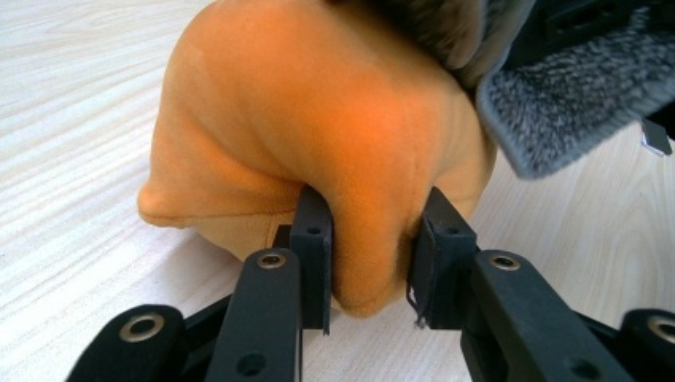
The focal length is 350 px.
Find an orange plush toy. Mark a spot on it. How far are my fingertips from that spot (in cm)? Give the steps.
Where the fingertips would meet: at (367, 214), depth ≈ 11.4 cm
Orange plush toy: at (311, 101), depth ≈ 7.4 cm
Ahead = object depth − fingertip depth = 7.4 − 11.4 = -4.0 cm
Right of the fingertips ≈ -1.5 cm
Down from the fingertips ≈ -2.7 cm
Straight-line distance = √(ahead² + right² + down²) = √((-4.0)² + (-1.5)² + (-2.7)²) = 5.1 cm
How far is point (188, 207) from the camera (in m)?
0.110
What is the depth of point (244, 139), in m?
0.087
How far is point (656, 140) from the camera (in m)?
0.319
